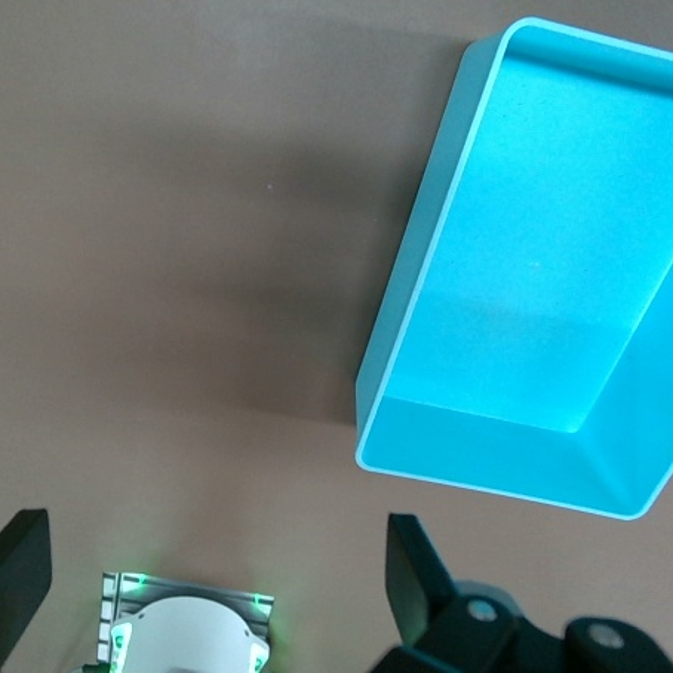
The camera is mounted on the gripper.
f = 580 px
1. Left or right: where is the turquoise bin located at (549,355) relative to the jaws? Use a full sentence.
For alignment with the turquoise bin, the direction of travel is right.
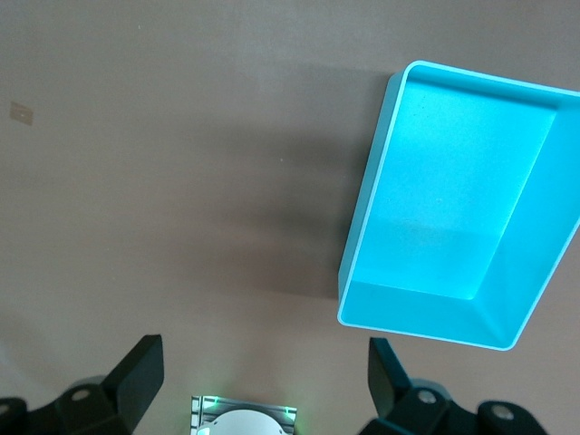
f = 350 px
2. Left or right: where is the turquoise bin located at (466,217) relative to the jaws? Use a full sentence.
For alignment with the turquoise bin, the direction of travel is right.
